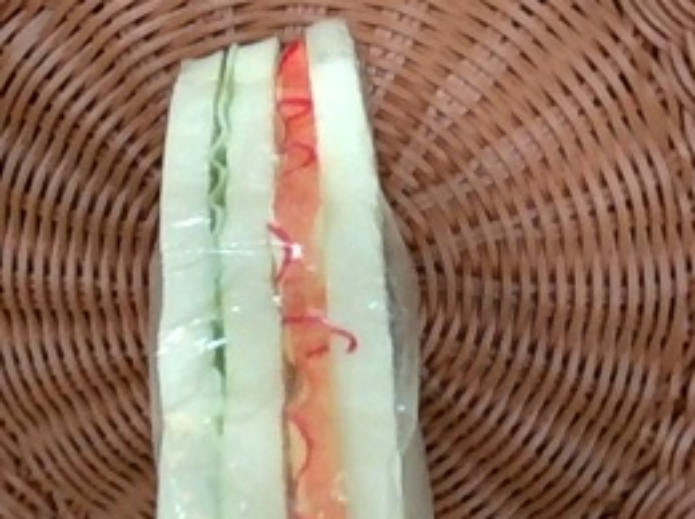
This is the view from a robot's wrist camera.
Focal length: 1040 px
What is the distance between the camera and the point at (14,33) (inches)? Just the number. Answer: 11.3
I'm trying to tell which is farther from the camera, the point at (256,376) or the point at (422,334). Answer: point at (422,334)
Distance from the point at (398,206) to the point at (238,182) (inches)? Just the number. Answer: 2.6
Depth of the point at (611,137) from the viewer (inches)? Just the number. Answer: 10.9
